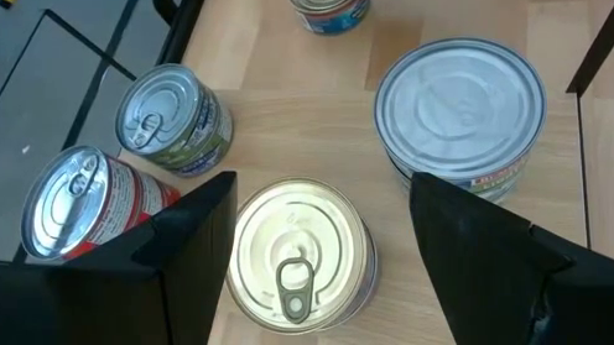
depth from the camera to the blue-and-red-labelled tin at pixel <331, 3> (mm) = 404
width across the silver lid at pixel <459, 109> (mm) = 87
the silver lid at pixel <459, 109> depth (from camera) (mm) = 218
